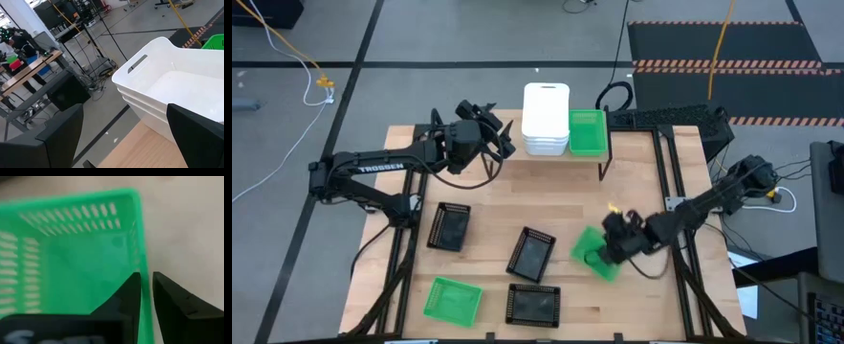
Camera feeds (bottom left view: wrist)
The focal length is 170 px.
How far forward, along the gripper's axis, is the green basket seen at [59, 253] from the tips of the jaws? 66 mm.
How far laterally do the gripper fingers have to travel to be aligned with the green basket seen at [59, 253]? Left 82 mm.
